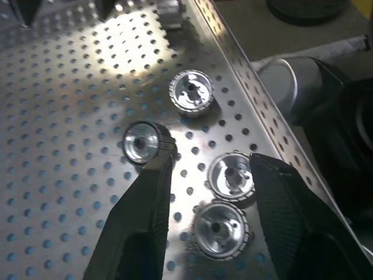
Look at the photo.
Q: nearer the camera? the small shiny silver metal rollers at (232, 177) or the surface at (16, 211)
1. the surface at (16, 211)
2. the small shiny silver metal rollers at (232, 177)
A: 2
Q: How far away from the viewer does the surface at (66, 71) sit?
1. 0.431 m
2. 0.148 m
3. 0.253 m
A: 3
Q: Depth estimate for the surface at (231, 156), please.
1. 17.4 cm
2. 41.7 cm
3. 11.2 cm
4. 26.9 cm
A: 1
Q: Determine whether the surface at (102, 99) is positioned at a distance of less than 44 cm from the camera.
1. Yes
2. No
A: 1
